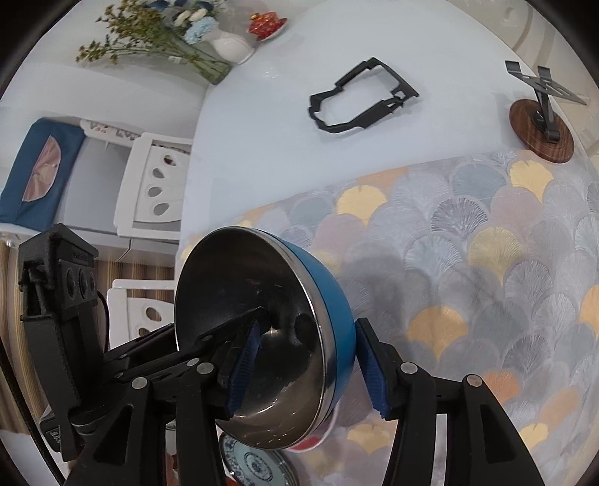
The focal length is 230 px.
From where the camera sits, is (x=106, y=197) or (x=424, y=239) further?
(x=106, y=197)

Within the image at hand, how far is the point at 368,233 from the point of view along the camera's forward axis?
0.775 feet

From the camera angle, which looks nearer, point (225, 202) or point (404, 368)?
point (404, 368)

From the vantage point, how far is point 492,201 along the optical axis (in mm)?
161

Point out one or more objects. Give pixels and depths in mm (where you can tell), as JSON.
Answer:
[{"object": "blue-patterned plate", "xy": [258, 464]}, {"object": "flower vase", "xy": [210, 64]}, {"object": "red-rimmed bowl", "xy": [315, 441], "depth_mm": 241}]

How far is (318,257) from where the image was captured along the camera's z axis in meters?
0.270

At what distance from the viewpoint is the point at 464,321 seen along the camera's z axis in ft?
0.554

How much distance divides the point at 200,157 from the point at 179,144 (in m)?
0.230

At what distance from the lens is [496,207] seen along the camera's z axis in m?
0.158

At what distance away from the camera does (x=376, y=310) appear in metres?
0.222

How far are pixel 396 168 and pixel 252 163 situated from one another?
0.890ft

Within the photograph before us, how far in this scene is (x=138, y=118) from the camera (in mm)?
586

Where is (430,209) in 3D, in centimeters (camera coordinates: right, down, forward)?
(12.8, -5.2, 19.8)

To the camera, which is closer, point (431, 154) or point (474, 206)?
point (474, 206)

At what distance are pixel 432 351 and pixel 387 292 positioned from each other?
0.074m

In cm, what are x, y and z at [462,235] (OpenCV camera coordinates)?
(15.2, -2.5, 17.8)

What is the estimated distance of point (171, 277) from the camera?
1.573 metres

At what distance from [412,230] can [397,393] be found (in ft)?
0.583
